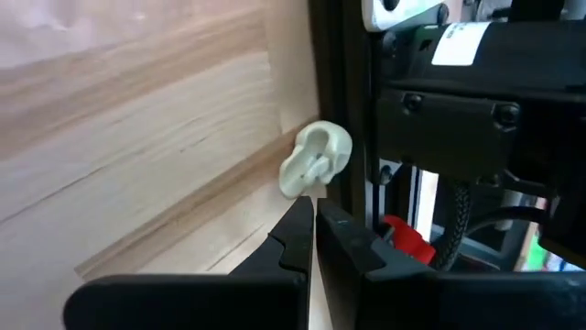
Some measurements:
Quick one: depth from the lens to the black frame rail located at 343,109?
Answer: about 11 centimeters
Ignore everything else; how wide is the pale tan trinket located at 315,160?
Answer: about 2 centimeters
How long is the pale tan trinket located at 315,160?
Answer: about 3 centimeters
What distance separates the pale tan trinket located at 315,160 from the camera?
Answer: about 10 centimeters
